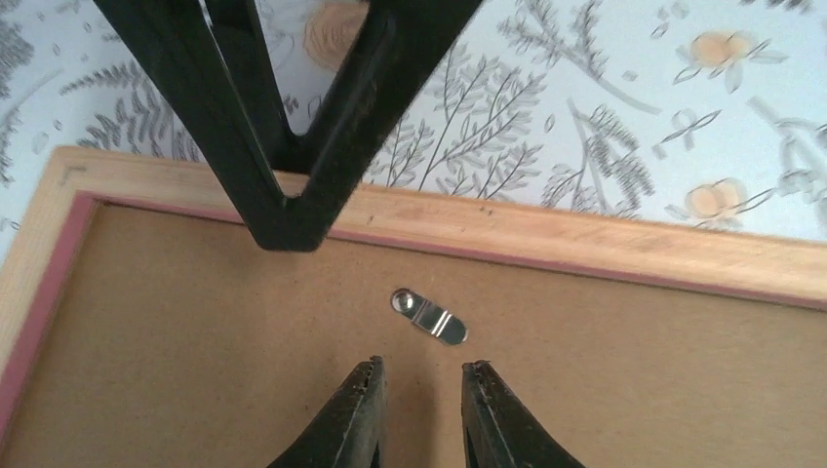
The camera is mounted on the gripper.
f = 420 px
Q: What about the small metal turn clip at [430, 316], within 0.05 meters of the jaw tips? Yes or no?
A: Yes.
